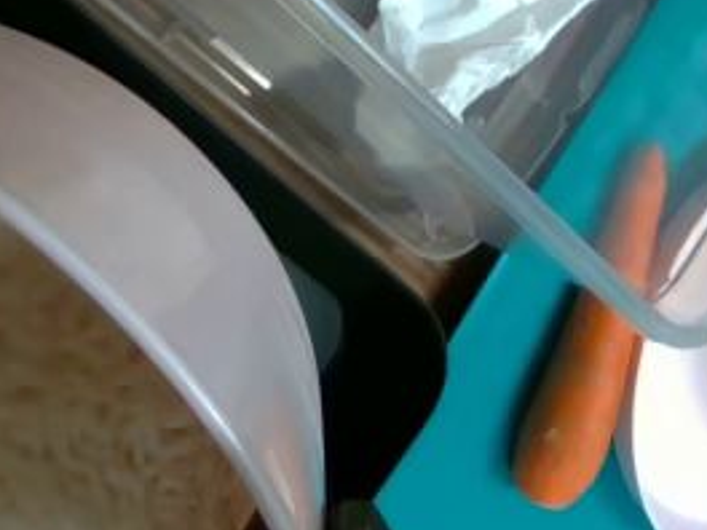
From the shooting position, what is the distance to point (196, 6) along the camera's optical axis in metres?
0.22

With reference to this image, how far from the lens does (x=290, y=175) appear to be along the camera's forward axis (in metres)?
0.25

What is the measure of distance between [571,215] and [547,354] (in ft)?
0.17

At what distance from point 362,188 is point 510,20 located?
0.210ft

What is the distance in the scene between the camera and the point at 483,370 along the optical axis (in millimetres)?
302

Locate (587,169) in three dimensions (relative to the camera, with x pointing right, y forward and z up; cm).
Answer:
(8.0, 29.9, 3.3)

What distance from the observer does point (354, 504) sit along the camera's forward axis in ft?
0.29

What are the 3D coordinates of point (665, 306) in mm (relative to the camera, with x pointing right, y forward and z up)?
(70, 199, -9)

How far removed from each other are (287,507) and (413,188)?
200 mm

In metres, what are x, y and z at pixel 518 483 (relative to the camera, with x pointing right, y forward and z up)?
(0.057, 0.308, -0.076)

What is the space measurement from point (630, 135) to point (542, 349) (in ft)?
0.27

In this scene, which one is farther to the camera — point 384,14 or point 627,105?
point 627,105

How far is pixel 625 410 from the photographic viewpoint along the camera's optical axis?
1.041 feet

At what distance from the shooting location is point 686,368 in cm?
34.8

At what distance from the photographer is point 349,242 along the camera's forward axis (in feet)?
0.75

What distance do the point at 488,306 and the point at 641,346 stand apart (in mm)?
58

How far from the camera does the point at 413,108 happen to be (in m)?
0.15

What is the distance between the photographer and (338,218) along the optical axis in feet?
0.86

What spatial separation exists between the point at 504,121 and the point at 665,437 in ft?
0.51
